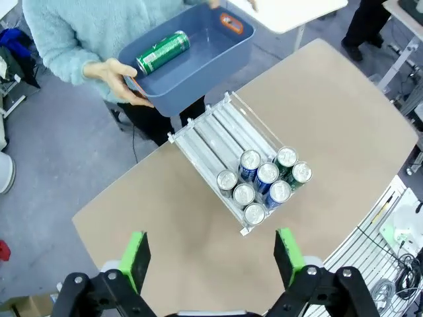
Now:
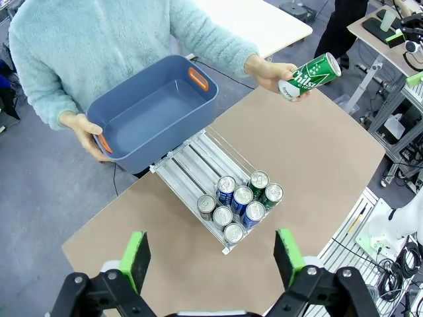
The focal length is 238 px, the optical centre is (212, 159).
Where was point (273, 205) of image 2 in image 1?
[299, 185]
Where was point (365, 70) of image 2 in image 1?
[397, 51]
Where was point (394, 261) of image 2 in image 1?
[414, 257]
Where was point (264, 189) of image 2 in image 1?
[291, 168]
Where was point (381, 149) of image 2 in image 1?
[413, 133]
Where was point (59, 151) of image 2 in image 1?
[80, 119]
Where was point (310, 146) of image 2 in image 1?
[342, 125]
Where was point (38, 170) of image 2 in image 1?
[58, 138]
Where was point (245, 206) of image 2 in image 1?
[269, 185]
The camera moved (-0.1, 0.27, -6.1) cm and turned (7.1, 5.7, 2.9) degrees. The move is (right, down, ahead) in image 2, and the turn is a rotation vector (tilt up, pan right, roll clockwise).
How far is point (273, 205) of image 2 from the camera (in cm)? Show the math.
Match in image 1: (299, 185)
Lens distortion: too large to triangulate
Estimated depth ≈ 64.5 cm
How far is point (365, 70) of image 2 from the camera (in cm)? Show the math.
Match in image 1: (397, 51)
Lens distortion: too large to triangulate
Estimated depth ≈ 226.3 cm
